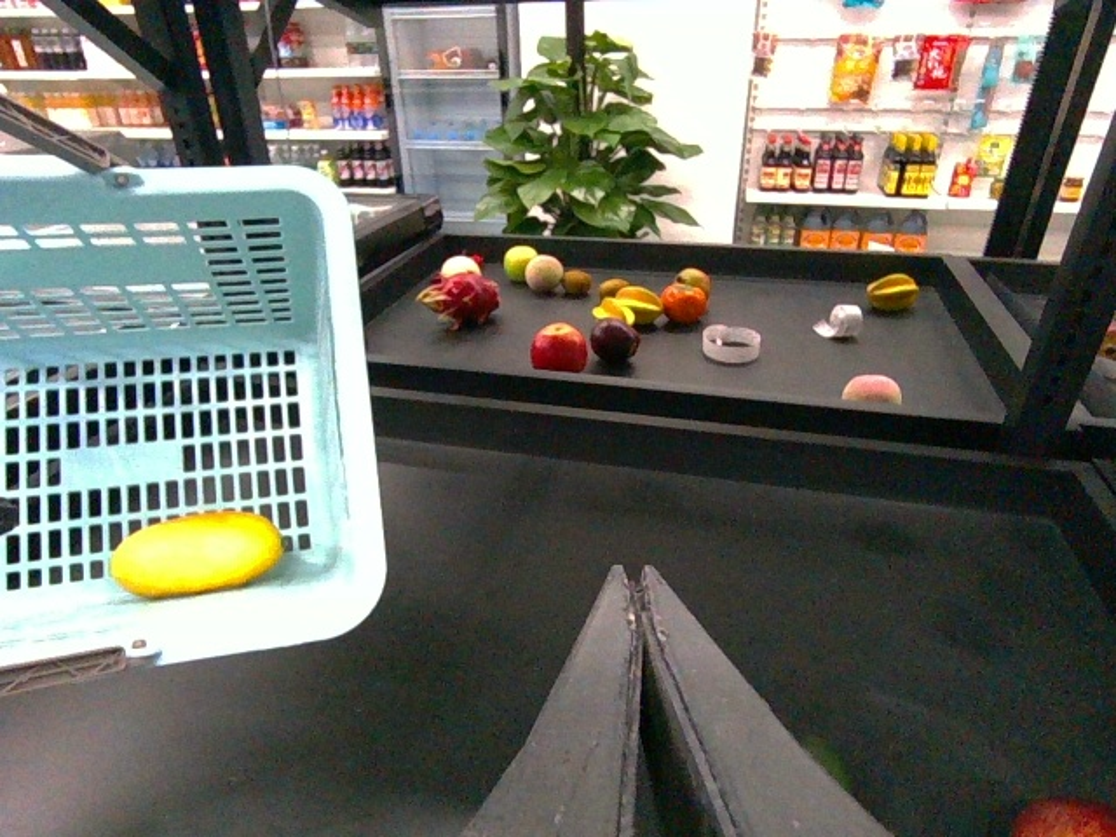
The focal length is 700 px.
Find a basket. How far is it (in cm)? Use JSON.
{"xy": [192, 316], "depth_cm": 53.6}
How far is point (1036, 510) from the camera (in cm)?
80.9
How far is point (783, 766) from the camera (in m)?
0.063
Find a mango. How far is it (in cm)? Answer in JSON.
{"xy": [196, 551], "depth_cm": 48.1}
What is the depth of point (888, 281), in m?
1.356
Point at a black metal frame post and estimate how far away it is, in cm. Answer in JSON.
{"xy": [1068, 262], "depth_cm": 71.6}
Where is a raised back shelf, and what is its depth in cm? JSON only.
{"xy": [750, 375], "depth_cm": 114.0}
